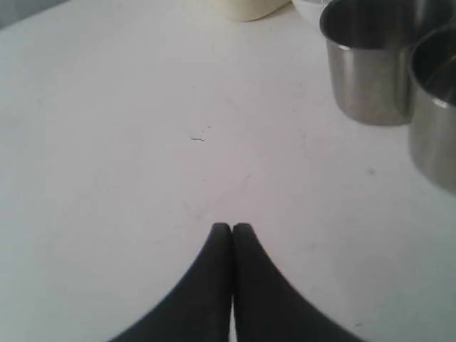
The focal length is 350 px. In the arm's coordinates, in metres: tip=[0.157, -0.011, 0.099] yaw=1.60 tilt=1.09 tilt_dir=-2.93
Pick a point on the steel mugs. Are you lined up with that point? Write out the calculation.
Steel mugs: pixel (366, 64)
Going straight down, the gripper lands at: (288, 325)
Offset right in the picture ≈ 0.073 m
Offset up in the picture ≈ 0.130 m
Picture right, in the arm's axes = (cos(yaw), sin(yaw)) = (cos(1.60), sin(1.60)) = (-0.029, 1.000)
Picture up, in the arm's axes = (-sin(yaw), cos(yaw)) = (-1.000, -0.029)
Move = offset right · picture right + offset up · picture up = 0.073 · (-0.029, 1.000) + 0.130 · (-1.000, -0.029) = (-0.132, 0.069) m
New position = tip + move = (0.157, -0.011) + (-0.132, 0.069) = (0.025, 0.058) m
Distance to move = √((-0.132)² + 0.069²) = 0.149 m
Lined up (within 0.02 m)? 0.149 ≥ 0.02, so no
